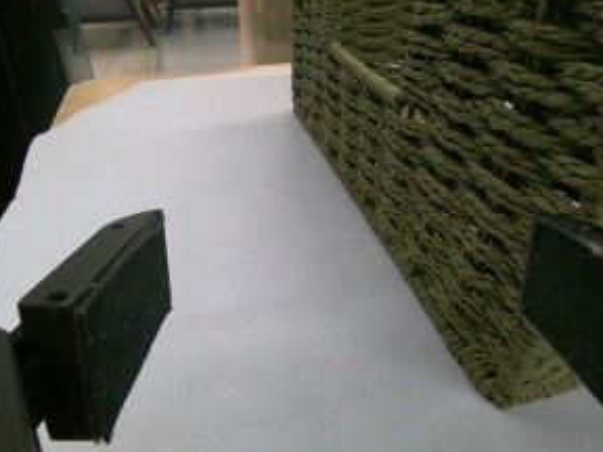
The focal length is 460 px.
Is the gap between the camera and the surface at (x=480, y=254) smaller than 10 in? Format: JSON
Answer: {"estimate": true}
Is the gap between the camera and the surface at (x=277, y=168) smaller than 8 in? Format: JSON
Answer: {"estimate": false}
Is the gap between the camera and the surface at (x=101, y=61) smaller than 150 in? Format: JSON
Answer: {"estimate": true}
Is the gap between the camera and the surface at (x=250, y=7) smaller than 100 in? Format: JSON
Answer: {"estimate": true}
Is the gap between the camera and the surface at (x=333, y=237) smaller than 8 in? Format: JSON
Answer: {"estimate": false}
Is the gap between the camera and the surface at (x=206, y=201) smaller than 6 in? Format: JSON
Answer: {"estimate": false}
